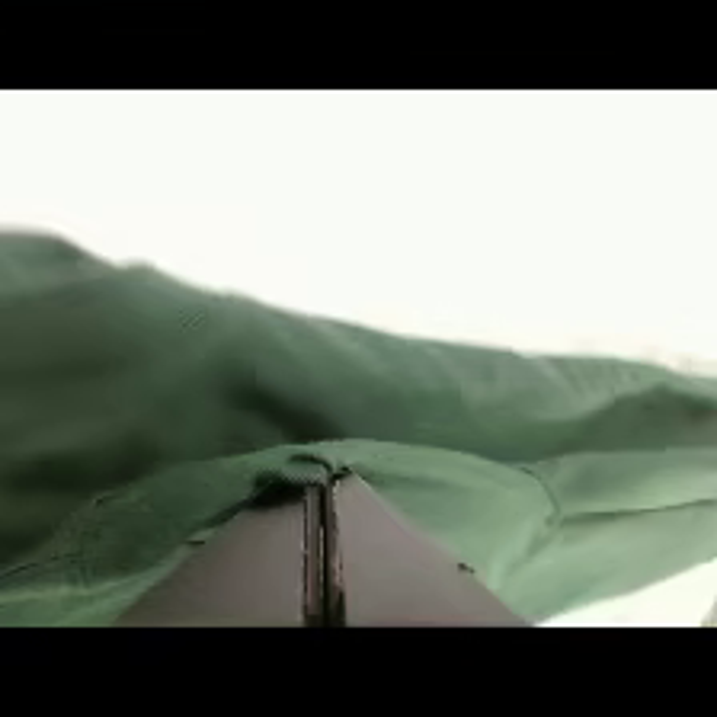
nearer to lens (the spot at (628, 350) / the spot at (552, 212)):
spot at (552, 212)
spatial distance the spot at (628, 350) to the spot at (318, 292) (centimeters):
23.3
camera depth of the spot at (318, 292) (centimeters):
23.9
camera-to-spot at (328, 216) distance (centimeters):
23.2
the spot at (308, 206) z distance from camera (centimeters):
22.6
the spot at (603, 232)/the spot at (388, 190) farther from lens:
spot at (603, 232)
